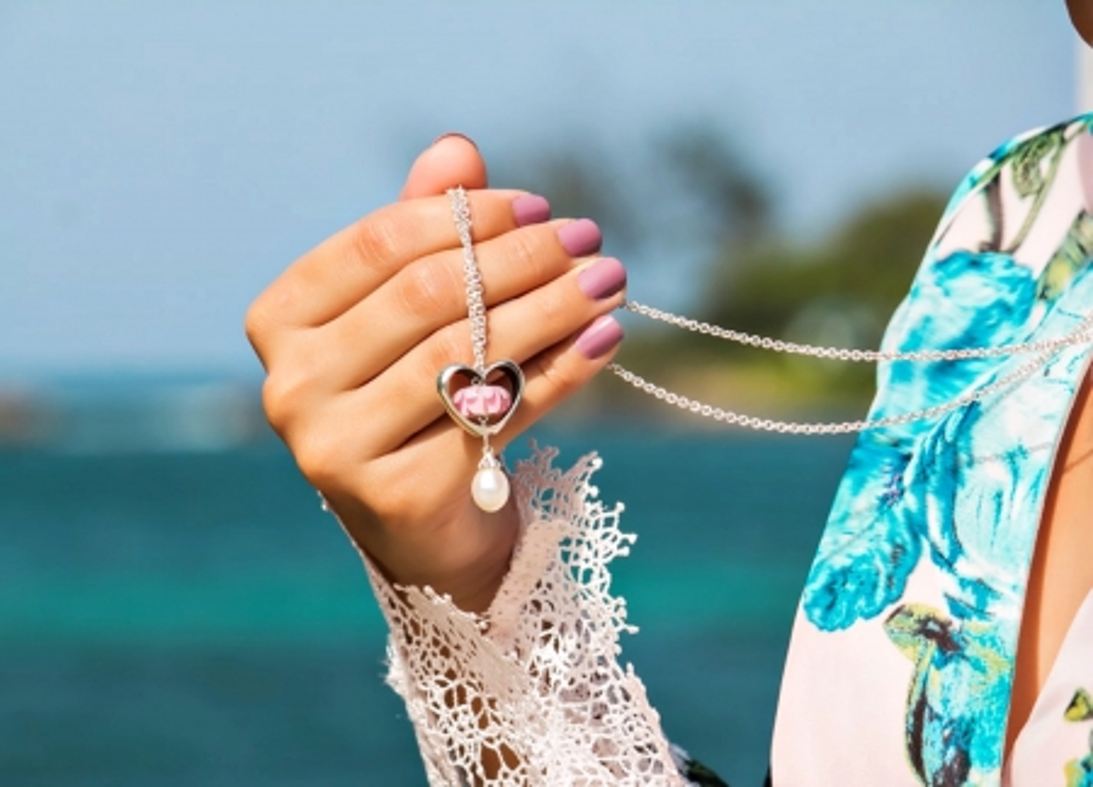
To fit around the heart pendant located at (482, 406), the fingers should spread 2.2 cm.
